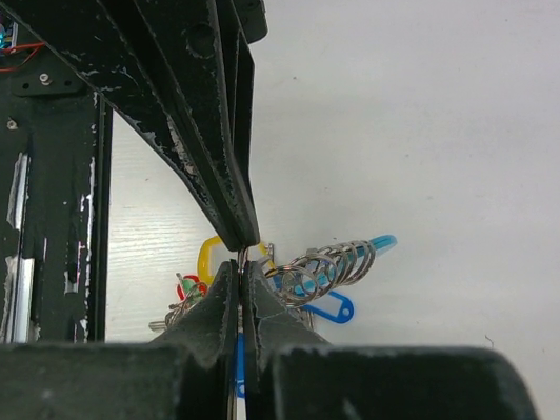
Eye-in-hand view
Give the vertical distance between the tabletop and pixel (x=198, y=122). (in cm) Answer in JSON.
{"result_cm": 23.1}

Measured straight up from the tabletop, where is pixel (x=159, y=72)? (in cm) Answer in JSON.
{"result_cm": 24.3}

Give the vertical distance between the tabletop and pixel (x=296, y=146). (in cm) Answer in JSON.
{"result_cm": 0.0}

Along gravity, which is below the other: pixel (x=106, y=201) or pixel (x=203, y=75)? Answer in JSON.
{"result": "pixel (x=106, y=201)"}

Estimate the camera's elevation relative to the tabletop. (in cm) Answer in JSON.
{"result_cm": 33.7}

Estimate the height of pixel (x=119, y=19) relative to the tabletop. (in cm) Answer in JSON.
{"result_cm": 25.8}

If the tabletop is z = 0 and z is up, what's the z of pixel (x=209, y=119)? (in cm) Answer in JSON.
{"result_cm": 23.1}

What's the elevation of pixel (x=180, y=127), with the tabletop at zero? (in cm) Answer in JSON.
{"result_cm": 22.9}

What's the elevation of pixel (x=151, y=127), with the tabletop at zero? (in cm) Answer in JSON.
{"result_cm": 23.0}

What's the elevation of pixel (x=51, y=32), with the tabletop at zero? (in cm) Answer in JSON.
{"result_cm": 25.9}

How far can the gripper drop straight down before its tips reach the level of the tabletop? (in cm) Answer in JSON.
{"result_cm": 18.9}

